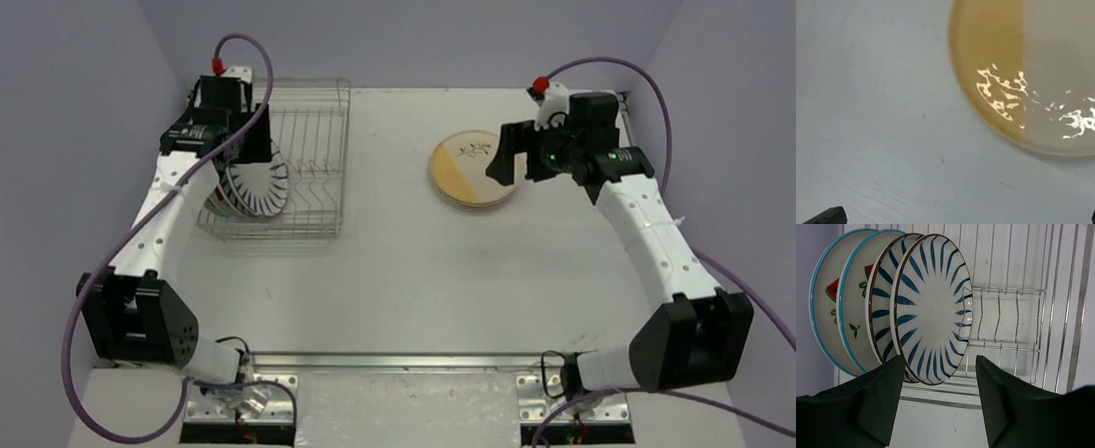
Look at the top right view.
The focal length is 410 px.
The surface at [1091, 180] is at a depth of 0.340 m.
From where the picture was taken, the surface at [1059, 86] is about 0.322 m away.
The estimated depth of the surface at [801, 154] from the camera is 0.435 m.
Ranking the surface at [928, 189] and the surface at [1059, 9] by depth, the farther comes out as the surface at [928, 189].
